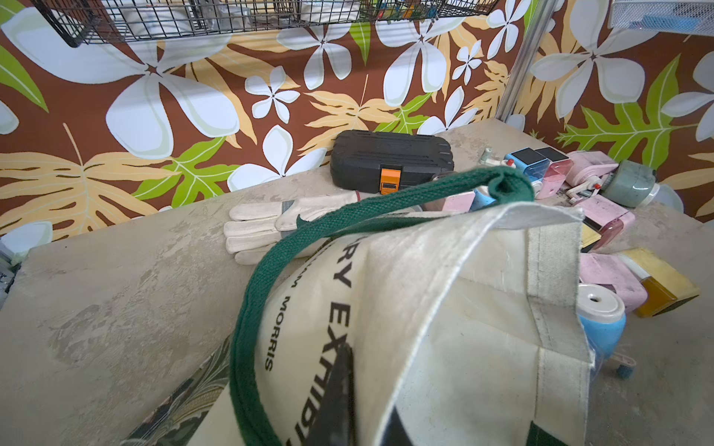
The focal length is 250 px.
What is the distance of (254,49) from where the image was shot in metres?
0.41

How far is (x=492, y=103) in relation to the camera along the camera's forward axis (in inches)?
30.52

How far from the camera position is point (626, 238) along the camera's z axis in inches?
17.60

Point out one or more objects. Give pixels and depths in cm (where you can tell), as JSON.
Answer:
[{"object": "case", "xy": [390, 158], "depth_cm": 48.3}, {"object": "green strap", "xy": [308, 235]}, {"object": "glove", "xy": [270, 228], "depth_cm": 42.8}]

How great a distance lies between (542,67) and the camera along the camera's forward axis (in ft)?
2.26

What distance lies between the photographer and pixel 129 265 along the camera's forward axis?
1.271 ft

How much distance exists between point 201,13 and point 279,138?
0.27 meters

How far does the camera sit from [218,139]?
46.0cm

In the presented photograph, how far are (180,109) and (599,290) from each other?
62.9cm

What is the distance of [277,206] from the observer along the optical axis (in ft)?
1.52

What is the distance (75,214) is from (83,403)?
0.31m

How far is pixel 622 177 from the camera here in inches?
18.99

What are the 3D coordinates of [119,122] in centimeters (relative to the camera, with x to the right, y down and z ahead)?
(-35.9, -14.0, 37.8)

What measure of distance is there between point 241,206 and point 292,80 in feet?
0.78

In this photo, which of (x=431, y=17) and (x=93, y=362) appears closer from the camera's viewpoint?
(x=93, y=362)

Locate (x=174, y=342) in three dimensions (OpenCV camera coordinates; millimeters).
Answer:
(-225, 143, 311)

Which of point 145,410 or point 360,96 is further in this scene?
point 360,96

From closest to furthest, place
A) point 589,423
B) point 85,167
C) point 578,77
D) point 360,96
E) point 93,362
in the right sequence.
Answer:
point 589,423, point 93,362, point 85,167, point 360,96, point 578,77
